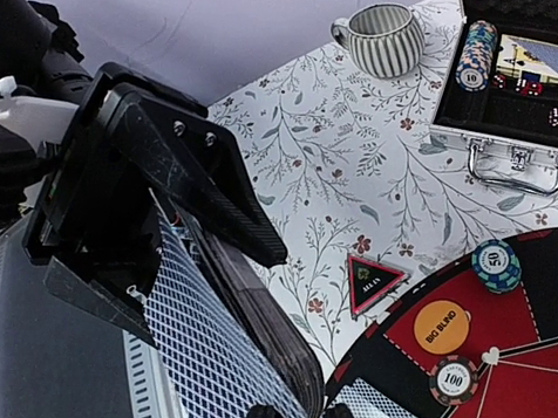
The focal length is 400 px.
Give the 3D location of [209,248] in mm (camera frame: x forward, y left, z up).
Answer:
(125, 22, -13)

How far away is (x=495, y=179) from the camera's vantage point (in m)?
0.365

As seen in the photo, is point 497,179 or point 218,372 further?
point 497,179

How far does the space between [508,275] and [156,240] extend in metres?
0.280

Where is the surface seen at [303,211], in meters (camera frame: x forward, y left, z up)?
(0.445, -0.027, -0.003)

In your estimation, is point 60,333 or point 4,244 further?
point 4,244

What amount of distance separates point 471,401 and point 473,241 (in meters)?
0.149

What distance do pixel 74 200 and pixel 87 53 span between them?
1.733 ft

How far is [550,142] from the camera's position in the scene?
32.8cm

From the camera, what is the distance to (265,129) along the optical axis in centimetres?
54.4

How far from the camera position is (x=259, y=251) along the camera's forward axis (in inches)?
5.38

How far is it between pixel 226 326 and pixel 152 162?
64 mm

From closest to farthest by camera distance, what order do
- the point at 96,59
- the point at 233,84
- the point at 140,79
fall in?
the point at 140,79 → the point at 96,59 → the point at 233,84

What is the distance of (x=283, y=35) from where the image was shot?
2.086 ft

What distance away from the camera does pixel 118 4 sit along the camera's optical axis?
0.521 metres

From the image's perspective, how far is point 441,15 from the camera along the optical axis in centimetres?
53.5

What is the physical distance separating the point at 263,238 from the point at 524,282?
0.283 m

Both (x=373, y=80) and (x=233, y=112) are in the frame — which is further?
(x=233, y=112)

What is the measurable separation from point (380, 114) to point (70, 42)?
14.21 inches

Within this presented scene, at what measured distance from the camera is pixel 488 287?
12.30 inches

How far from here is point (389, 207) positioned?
15.89 inches

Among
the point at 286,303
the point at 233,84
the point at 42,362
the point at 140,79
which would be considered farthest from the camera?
the point at 233,84

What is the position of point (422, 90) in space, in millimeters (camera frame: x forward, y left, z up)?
(470, -181, 151)
